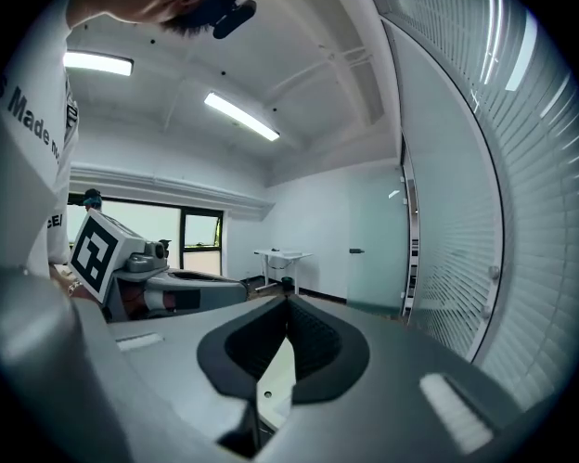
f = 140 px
Prompt: Distance from pixel (405,282) to pixel (190,232)?
A. 188 cm
B. 400 cm
Response: B

Prompt: Looking at this photo, is pixel (405,282) or pixel (317,129) farther from where the picture was taken?
A. pixel (405,282)
B. pixel (317,129)
Response: B

Prompt: Please tell me the depth of pixel (178,179) as seen from the camera.
A. 178 cm
B. 95 cm
Response: A

